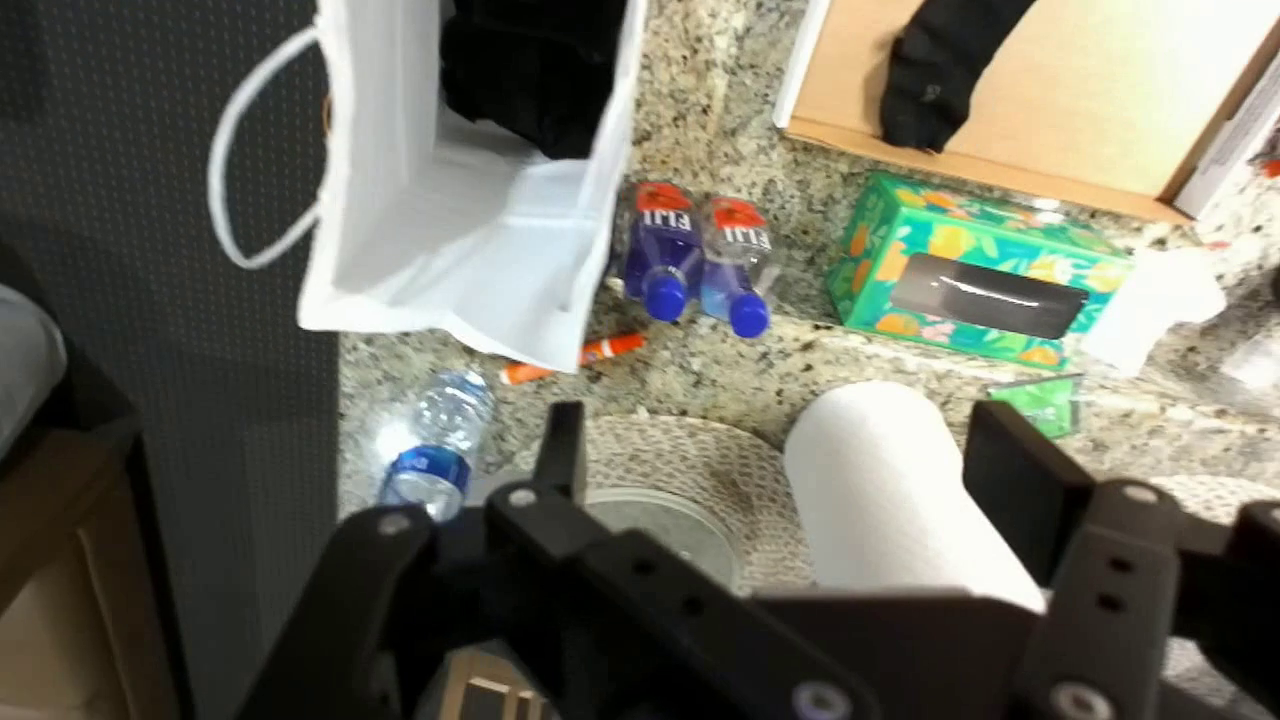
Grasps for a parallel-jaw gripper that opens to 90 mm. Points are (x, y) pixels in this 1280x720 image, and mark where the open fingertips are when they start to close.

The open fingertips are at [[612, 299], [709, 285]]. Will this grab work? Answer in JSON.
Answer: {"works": true}

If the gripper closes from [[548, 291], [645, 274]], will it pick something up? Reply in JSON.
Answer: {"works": false, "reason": "finger_hits_object"}

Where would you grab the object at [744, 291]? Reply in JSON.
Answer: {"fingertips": [[612, 272], [699, 315]]}

